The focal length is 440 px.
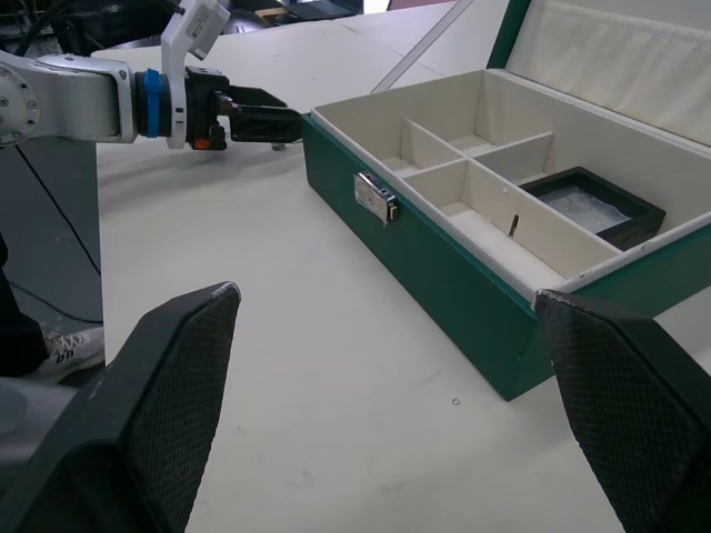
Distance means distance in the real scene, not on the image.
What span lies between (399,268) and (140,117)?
9.79 inches

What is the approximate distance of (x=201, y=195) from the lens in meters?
0.344

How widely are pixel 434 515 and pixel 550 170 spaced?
0.883ft

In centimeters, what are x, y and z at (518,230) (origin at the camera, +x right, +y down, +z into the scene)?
(10.5, -2.4, 27.5)

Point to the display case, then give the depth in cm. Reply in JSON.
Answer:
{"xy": [583, 204], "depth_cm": 28.8}

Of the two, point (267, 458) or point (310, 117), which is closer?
point (267, 458)

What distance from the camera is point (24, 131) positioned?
302 millimetres

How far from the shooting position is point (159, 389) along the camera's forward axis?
2.43 inches

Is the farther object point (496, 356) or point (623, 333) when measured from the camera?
point (496, 356)

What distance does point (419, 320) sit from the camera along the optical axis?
23.8 centimetres

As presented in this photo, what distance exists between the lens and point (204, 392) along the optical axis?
0.258ft

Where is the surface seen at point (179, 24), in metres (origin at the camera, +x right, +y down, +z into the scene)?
(-0.131, -0.184, 0.320)

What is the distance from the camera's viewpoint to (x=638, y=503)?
0.068m

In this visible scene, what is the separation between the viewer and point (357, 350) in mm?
225

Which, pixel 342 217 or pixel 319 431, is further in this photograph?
pixel 342 217

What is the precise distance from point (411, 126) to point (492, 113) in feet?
0.256

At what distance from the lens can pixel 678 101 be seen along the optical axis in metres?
0.268

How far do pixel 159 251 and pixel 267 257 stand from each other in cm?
7.7
